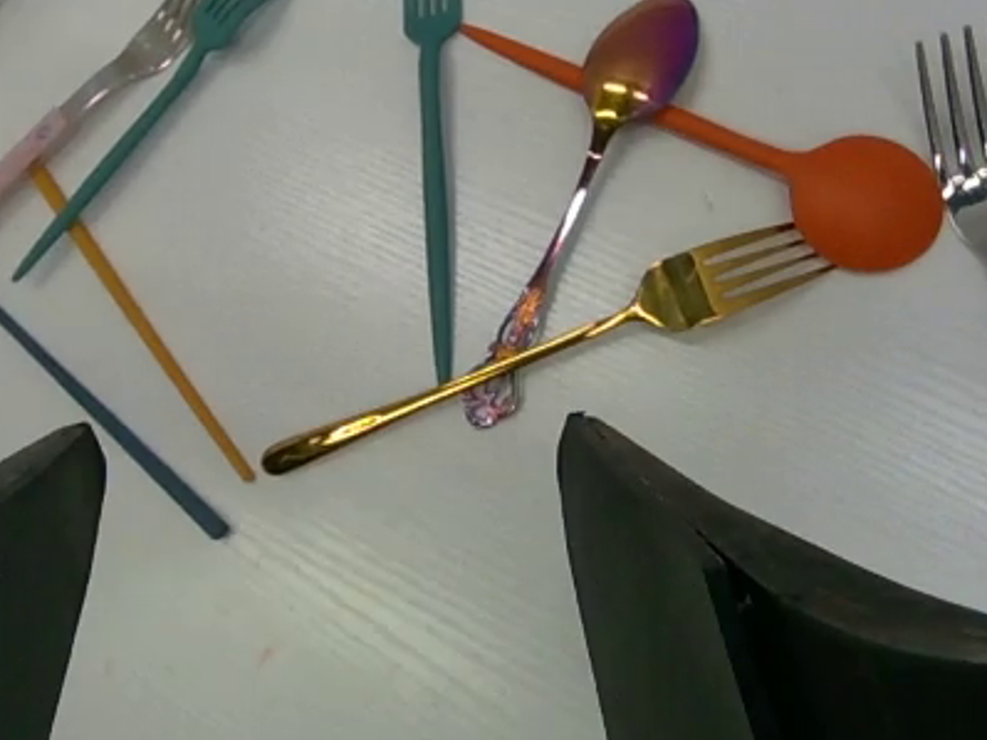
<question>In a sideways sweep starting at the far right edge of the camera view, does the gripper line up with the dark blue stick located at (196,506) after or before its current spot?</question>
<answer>After</answer>
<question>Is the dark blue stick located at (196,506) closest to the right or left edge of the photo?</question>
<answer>Left</answer>
